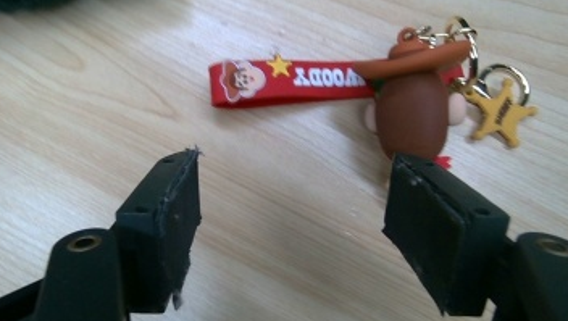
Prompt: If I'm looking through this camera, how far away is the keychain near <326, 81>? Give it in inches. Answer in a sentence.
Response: In camera coordinates, the keychain near <326, 81> has a depth of 5.9 inches.

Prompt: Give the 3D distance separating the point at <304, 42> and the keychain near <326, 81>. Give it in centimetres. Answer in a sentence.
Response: The distance of the point at <304, 42> from the keychain near <326, 81> is about 2.4 centimetres.

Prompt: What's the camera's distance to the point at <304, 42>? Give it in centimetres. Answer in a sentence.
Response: The camera sees the point at <304, 42> at a depth of 16.0 centimetres.

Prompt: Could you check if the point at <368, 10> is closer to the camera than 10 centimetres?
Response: no

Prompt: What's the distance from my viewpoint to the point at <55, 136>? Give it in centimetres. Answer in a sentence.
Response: From the lens, the point at <55, 136> is about 14.4 centimetres away.

